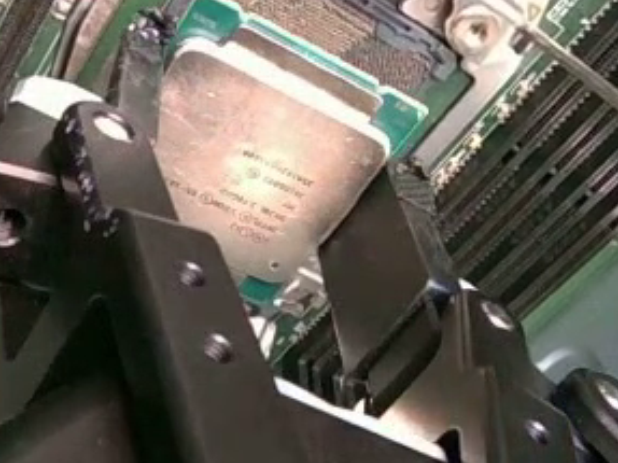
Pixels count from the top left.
the spot at pixel [293, 356] depth value (mm): 209
point-to-point distance the spot at pixel [95, 39]–the spot at pixel [479, 356] (mm): 89
the spot at pixel [95, 39] range from camera (mm): 154
the spot at pixel [479, 356] camera distance (mm): 114
the spot at pixel [560, 85]/the spot at pixel [100, 362] farther from lens: spot at pixel [560, 85]
depth to the spot at pixel [231, 125] (mm): 141
